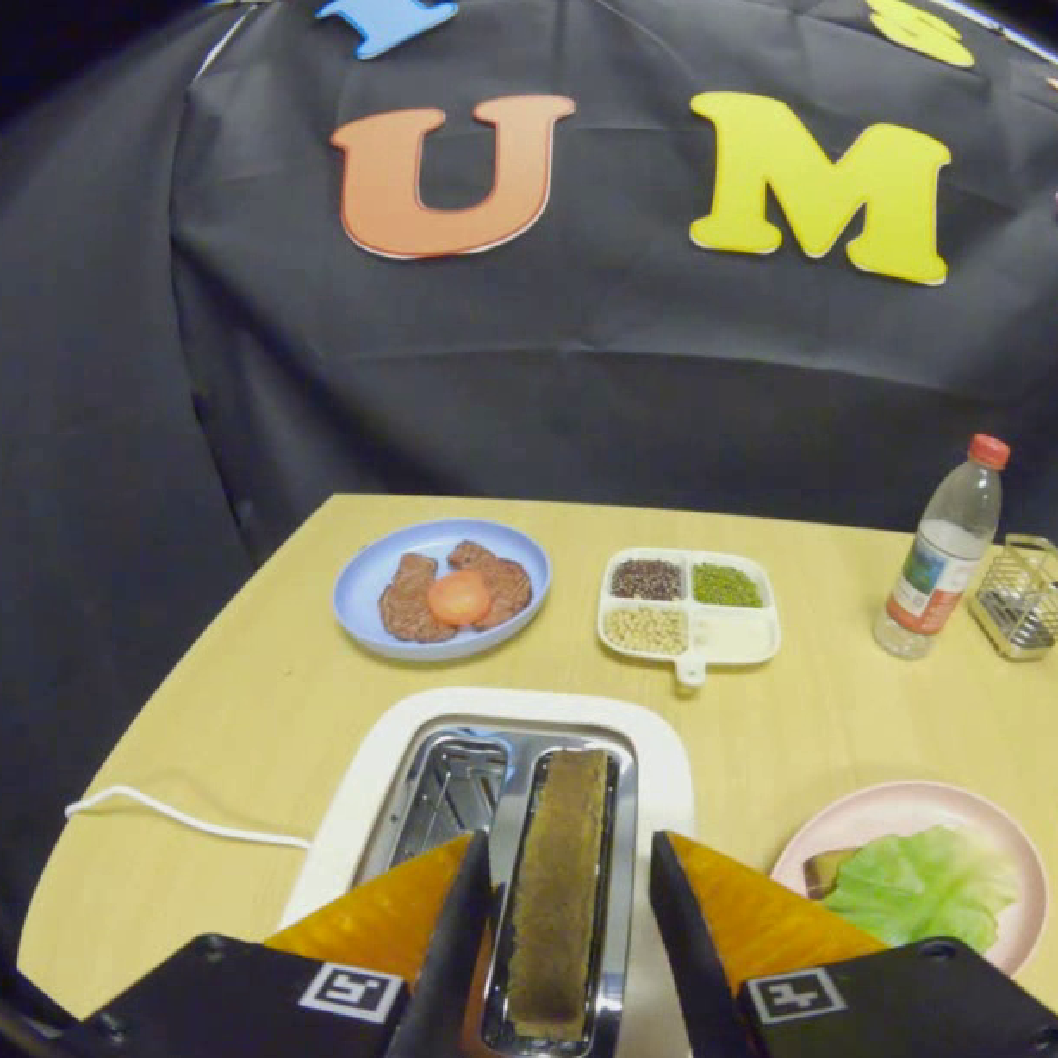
### Which side is the pink plate located at (x=898, y=807) on compared to the white tray located at (x=729, y=631) in the image, right or left?
A) left
B) right
B

### is a 7 centimeters opening between the fingers wide enough for the white tray located at (x=729, y=631)?
A) Yes
B) No
B

### quick depth q: does the pink plate located at (x=898, y=807) need to go farther from the cam or closer to the cam to get to the white tray located at (x=729, y=631)?
A) closer
B) farther
B

### To get to the white tray located at (x=729, y=631), does the pink plate located at (x=898, y=807) need to travel up or down in the frame?
A) down
B) up
B

